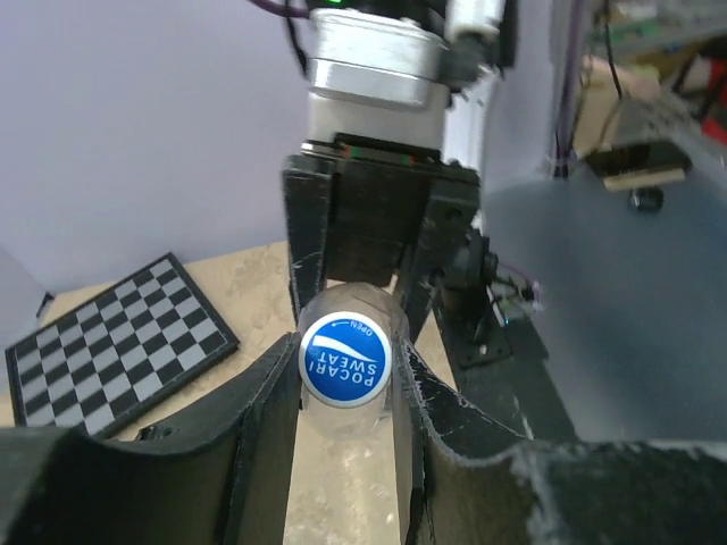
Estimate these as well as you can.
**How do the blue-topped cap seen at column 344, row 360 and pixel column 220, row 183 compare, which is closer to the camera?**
From the camera's viewpoint, the closer of the blue-topped cap seen at column 344, row 360 and pixel column 220, row 183 is the blue-topped cap seen at column 344, row 360.

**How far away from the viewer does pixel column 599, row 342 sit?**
The z-distance from the camera to pixel column 599, row 342 is 56cm.

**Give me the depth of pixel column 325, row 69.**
From where the picture was taken, pixel column 325, row 69 is about 14cm away.

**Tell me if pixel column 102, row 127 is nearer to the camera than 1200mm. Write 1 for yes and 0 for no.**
1

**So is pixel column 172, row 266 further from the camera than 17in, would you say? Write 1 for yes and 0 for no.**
1

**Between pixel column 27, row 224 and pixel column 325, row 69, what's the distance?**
The segment joining pixel column 27, row 224 and pixel column 325, row 69 has a length of 88cm.

